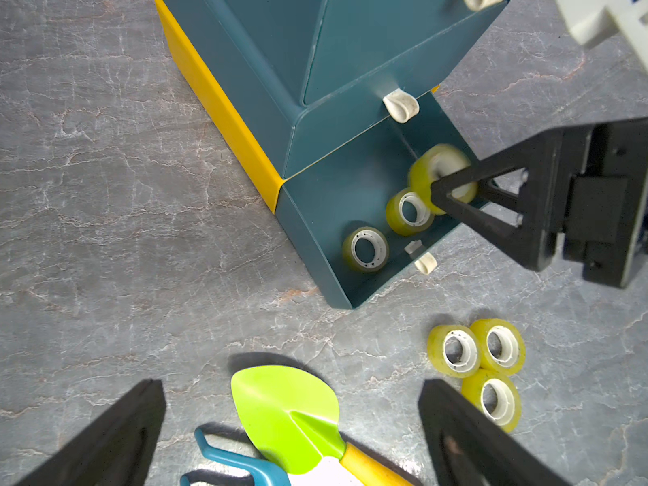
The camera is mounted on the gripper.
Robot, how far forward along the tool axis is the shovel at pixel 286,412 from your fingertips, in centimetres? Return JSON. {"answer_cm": 8.5}
